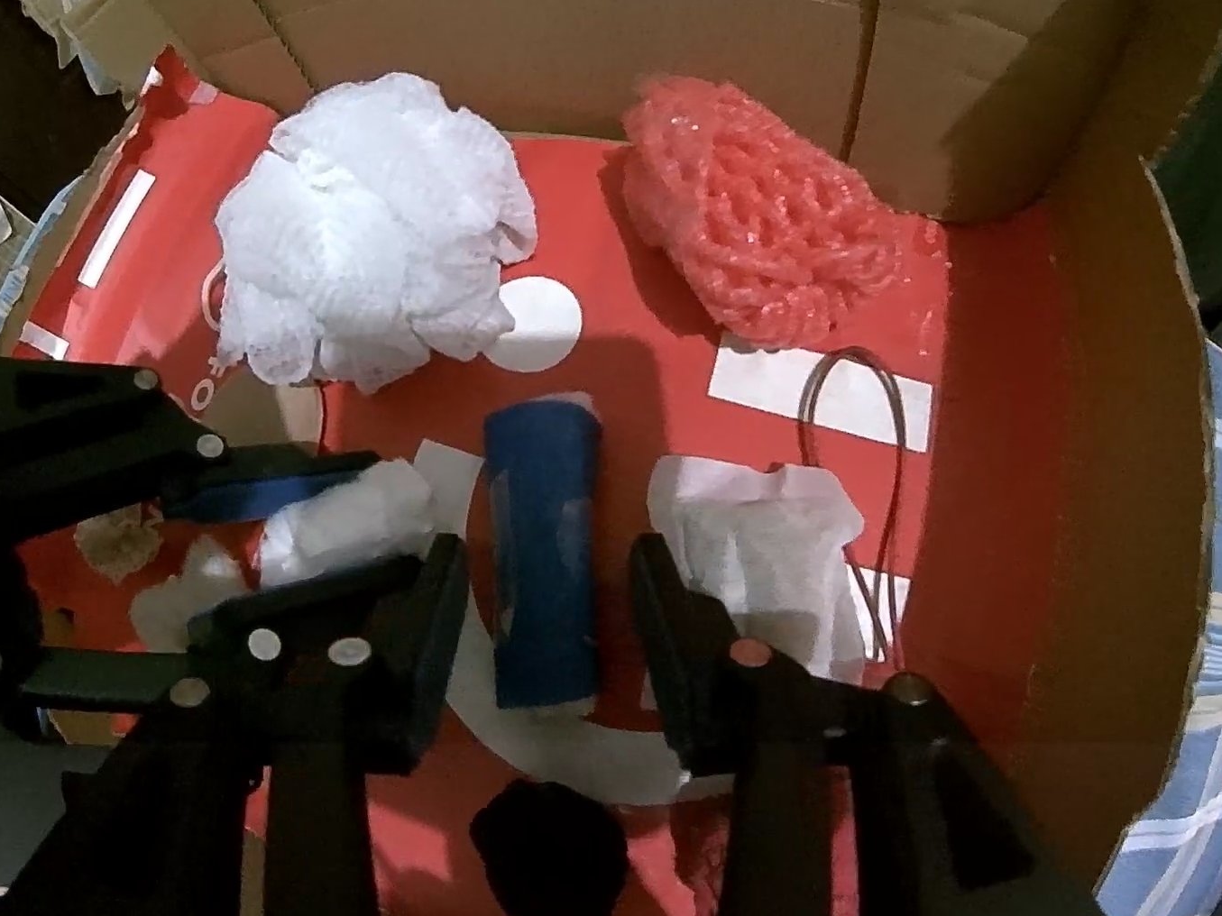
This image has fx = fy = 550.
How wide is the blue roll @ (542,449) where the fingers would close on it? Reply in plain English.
Just about 22 mm.
